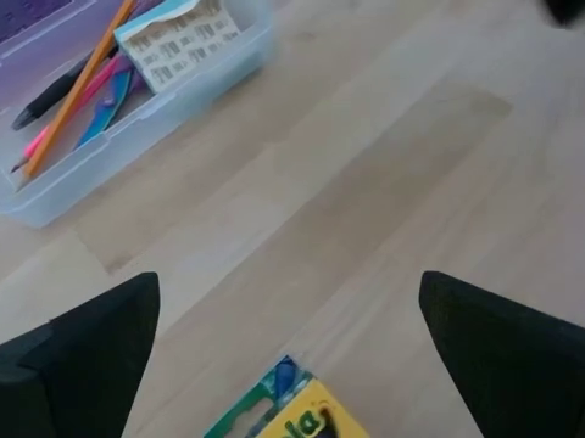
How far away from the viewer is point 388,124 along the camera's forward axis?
25.8cm

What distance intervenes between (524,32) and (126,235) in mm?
306

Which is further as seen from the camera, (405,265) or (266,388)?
(405,265)

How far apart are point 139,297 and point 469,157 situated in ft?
0.711

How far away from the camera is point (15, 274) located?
0.702ft

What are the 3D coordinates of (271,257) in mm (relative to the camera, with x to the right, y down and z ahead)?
(-12, 21, 217)

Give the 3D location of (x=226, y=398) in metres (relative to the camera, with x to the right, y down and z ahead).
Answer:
(-0.032, 0.085, 0.183)

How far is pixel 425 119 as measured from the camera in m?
0.259

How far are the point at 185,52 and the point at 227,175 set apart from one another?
3.85 inches

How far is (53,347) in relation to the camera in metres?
0.062

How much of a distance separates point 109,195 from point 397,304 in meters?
0.181

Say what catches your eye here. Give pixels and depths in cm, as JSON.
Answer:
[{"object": "crayon box", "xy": [289, 413], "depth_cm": 15.6}]

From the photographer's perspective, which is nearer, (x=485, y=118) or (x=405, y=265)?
(x=405, y=265)

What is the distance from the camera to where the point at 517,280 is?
0.683 ft

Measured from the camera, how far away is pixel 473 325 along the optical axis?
89mm

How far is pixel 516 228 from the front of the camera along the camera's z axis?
0.222 meters

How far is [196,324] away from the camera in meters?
0.200

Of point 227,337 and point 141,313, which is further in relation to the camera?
point 227,337
